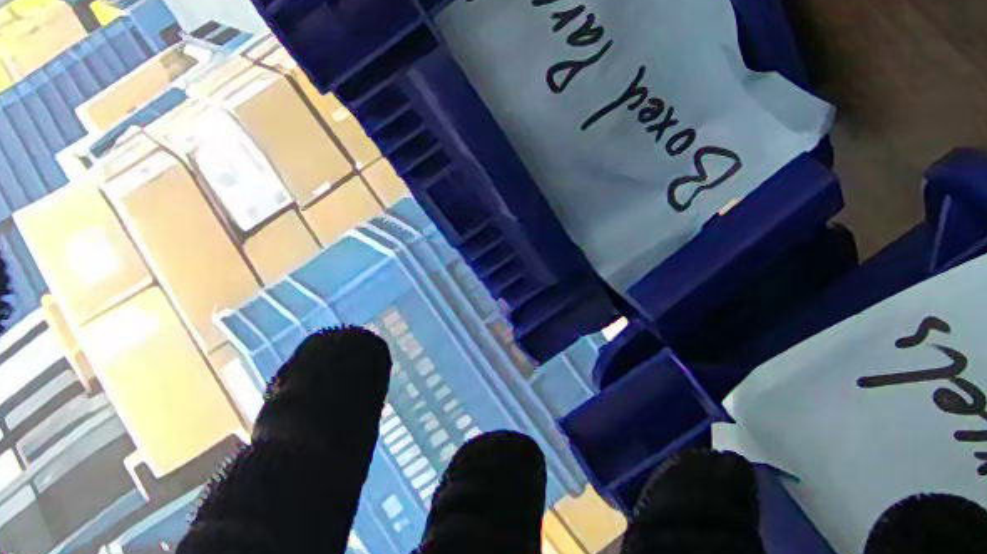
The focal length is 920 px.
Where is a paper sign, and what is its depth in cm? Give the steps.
Pixel: (593, 37)
Opposite edges: (522, 157), (728, 4)
Size in the image = √((728 - 522)² + (157 - 4)²) = 257 px
Actual size ≈ 8.4 cm
Distance = focal length · actual size / size in the image = 920 · 8.4 / 257 = 30.1 cm
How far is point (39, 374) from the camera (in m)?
0.54
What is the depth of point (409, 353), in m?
0.52
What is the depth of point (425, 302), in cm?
52.5
